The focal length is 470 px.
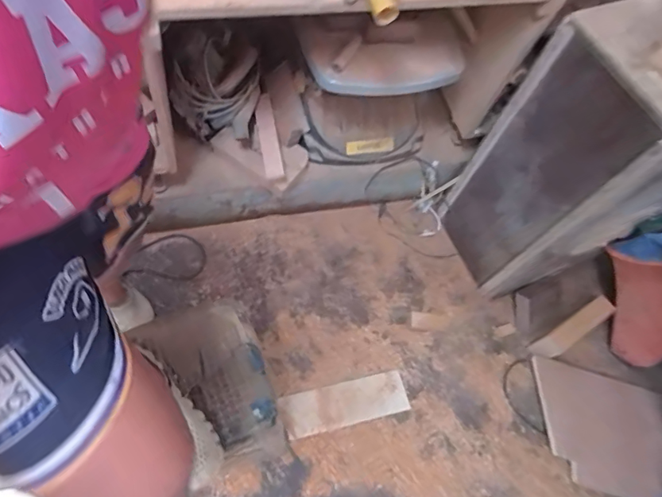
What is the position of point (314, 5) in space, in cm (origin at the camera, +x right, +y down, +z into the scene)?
(-3.3, -44.7, 84.6)

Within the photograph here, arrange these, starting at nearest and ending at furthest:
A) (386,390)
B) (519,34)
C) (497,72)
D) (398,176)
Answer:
(519,34) → (497,72) → (386,390) → (398,176)

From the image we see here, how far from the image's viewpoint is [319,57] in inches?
43.99

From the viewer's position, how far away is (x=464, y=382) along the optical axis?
53.98 inches

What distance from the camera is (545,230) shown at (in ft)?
3.814

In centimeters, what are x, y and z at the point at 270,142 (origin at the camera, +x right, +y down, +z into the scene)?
(-17.0, -29.3, 127.9)

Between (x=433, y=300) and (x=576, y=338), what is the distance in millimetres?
380

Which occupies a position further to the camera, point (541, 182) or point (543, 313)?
point (543, 313)

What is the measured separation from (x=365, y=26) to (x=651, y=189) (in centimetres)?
67.2

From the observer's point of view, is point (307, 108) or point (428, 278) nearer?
point (307, 108)

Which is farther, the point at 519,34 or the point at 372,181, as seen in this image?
the point at 372,181

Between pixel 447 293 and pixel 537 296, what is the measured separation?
24.0 centimetres

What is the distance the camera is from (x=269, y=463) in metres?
1.225

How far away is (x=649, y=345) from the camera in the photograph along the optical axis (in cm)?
137.1

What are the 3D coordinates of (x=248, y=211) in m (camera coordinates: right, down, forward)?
(-0.261, -0.115, 1.445)

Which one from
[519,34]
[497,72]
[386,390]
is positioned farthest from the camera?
[386,390]

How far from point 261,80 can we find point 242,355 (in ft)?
2.721

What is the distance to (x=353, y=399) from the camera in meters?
1.332

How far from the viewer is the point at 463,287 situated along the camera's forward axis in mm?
1514

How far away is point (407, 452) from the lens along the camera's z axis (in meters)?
1.298

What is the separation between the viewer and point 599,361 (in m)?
1.472

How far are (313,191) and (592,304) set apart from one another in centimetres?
84.8

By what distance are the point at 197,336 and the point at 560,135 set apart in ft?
2.751
